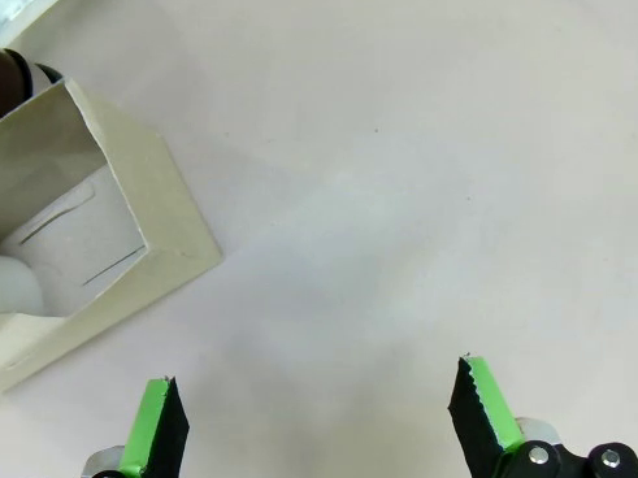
What's the camera's distance to the dark drink at (x=16, y=75)?
A: 5.1 inches B: 3.3 inches C: 8.0 inches
Answer: C
From the camera, how far is the brown cardboard carrier at (x=70, y=251)?
A: 9.9 inches B: 16.5 inches C: 5.9 inches D: 27.5 inches
Answer: A
If I'm looking through this camera, how far away is pixel (x=619, y=438)?
A: 15.5 inches B: 27.8 inches C: 50.0 inches D: 8.6 inches
Answer: D
So how far away from us is pixel (x=563, y=222) in this picture?
A: 13.2 inches B: 9.2 inches
Answer: B
How far off is pixel (x=441, y=113) from whoever took this picture?
A: 5.9 inches B: 9.6 inches
Answer: B
Looking at this photo, what's the depth of pixel (x=229, y=124)?
A: 5.1 inches B: 37.3 inches C: 19.2 inches D: 9.9 inches
Answer: D
Looking at this photo, what's the depth of pixel (x=351, y=317)?
A: 5.2 inches B: 9.3 inches C: 2.9 inches D: 1.6 inches
Answer: B
